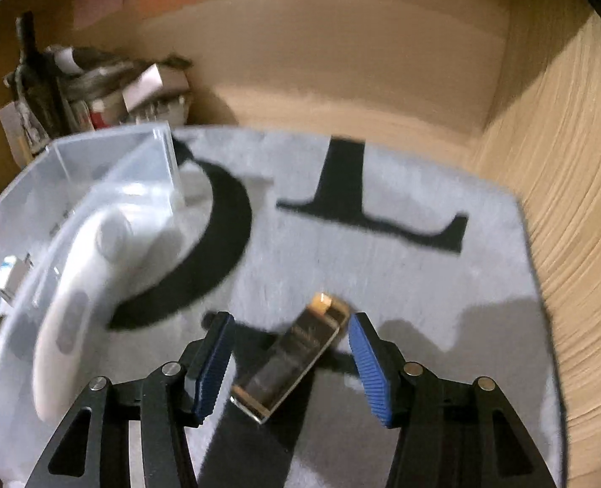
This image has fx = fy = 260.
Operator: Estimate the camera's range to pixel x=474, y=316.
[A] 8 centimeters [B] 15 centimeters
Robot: B
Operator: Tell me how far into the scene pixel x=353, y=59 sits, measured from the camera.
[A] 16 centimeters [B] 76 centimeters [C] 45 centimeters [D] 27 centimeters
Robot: D
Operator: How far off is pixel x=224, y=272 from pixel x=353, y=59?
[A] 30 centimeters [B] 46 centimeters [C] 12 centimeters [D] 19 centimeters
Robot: A
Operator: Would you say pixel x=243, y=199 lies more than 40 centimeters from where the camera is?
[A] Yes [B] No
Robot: B
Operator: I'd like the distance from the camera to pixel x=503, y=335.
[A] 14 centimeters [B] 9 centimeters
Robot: A
